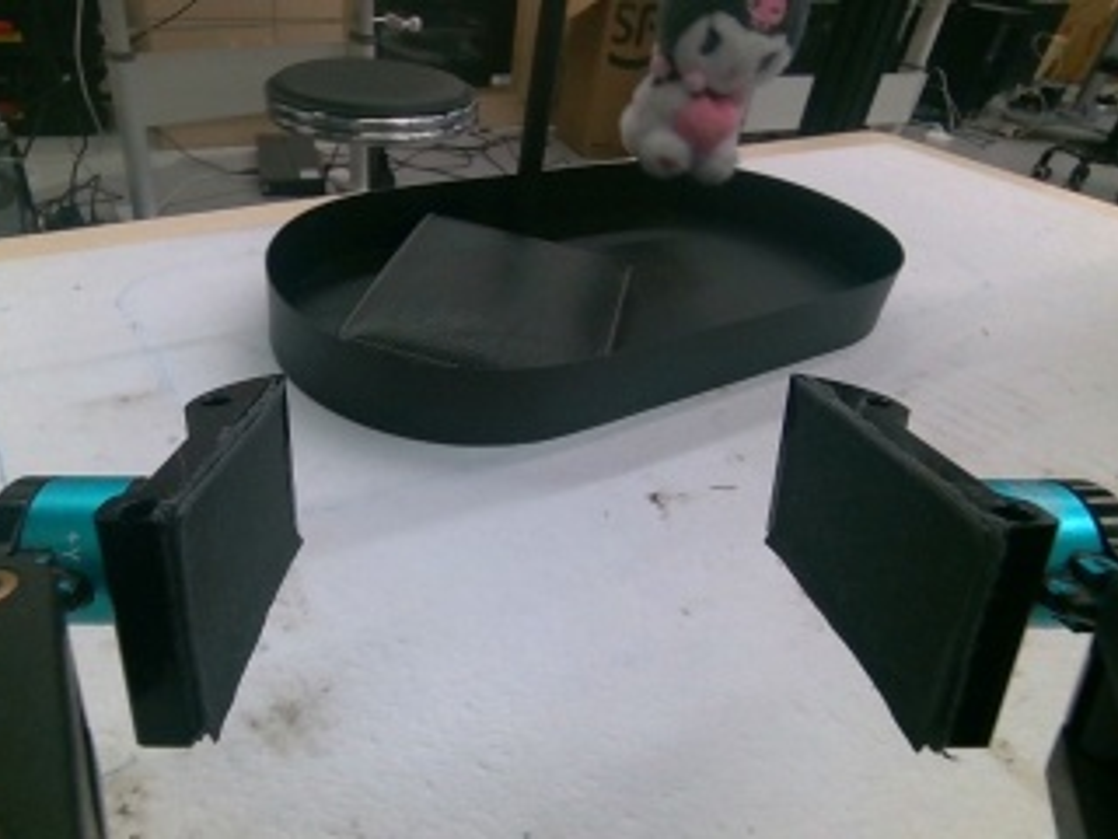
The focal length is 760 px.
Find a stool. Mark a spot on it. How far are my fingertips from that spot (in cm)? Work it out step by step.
Where the fingertips would meet: at (532, 469), depth ≈ 11.4 cm
Stool: at (372, 103), depth ≈ 106.3 cm
Forward = object depth - fingertip depth = 106.3 - 11.4 = 94.9 cm
Right of the fingertips ≈ -14.5 cm
Down from the fingertips ≈ -45.2 cm
Distance = √(forward² + right² + down²) = √(94.9² + (-14.5)² + (-45.2)²) = 106.1 cm
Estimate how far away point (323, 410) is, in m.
0.260
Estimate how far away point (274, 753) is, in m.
0.161
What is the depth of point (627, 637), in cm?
19.2
